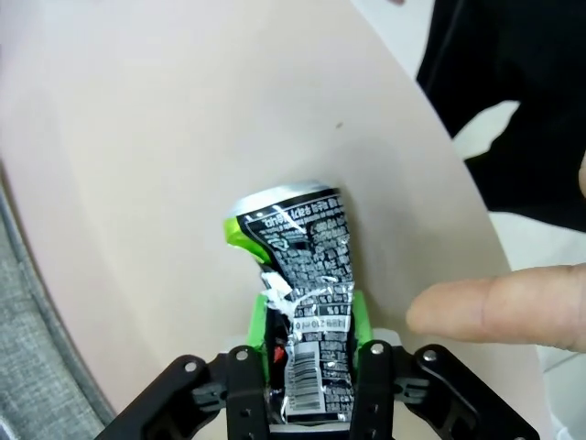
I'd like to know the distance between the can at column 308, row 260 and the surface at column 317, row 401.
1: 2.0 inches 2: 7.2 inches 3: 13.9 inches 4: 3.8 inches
1
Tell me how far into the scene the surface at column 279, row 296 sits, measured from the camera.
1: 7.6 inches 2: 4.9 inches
2
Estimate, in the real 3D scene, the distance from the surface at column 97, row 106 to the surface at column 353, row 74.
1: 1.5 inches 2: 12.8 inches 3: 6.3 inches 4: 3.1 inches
3
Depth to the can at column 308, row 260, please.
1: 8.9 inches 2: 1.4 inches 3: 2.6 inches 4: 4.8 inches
4
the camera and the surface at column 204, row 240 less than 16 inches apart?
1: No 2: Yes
2
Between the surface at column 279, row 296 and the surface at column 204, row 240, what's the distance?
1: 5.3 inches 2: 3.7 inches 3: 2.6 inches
3
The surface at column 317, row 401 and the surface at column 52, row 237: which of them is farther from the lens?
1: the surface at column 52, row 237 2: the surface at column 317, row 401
1
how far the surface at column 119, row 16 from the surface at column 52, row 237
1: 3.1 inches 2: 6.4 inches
2
